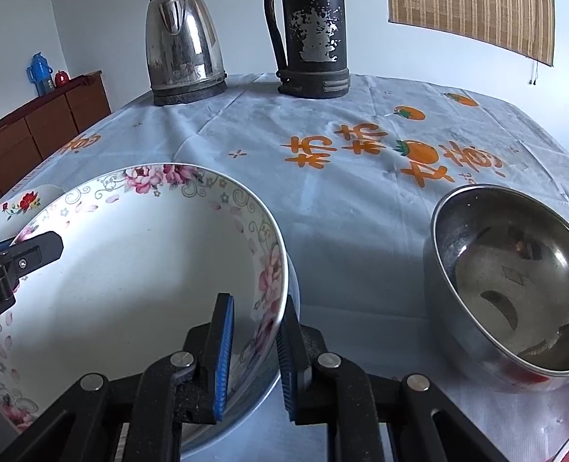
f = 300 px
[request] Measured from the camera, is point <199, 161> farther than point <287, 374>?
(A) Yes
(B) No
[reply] (A)
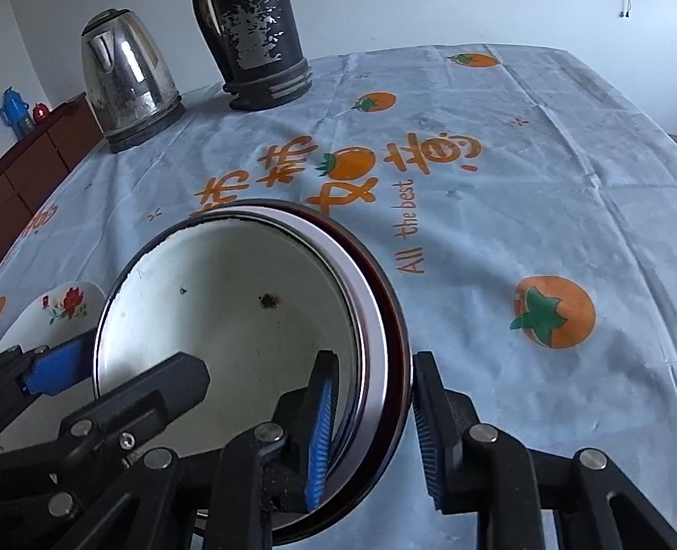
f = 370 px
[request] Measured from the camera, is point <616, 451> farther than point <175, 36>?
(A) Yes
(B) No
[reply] (B)
